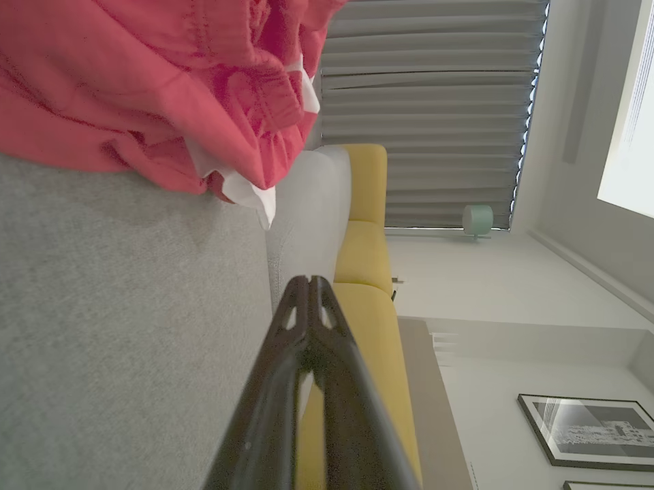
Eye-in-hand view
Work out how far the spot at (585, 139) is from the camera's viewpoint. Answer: 2.98 m
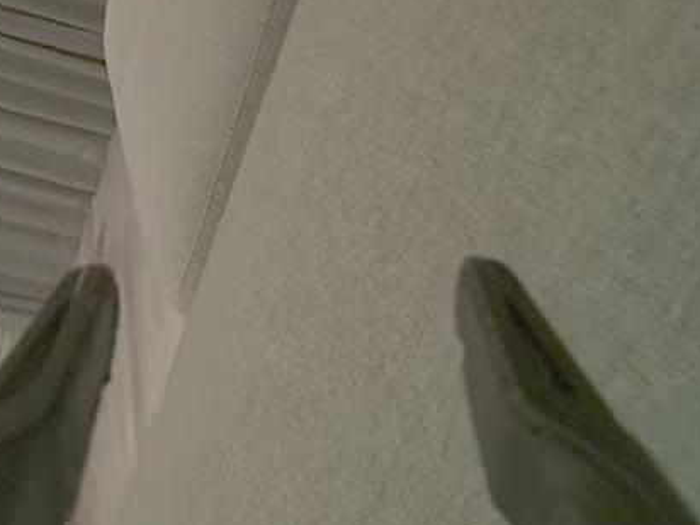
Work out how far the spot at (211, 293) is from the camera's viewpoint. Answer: 0.38 m
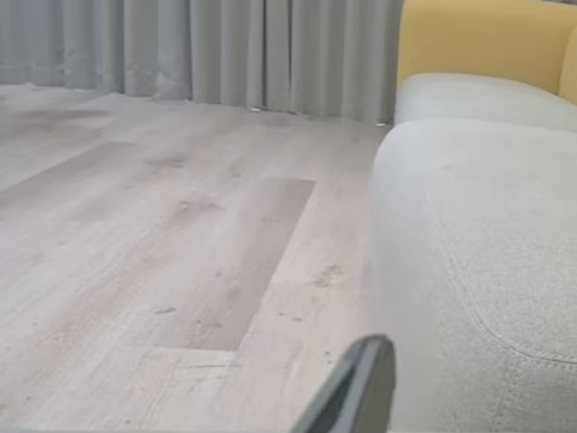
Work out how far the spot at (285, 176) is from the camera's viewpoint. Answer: 2.35 m
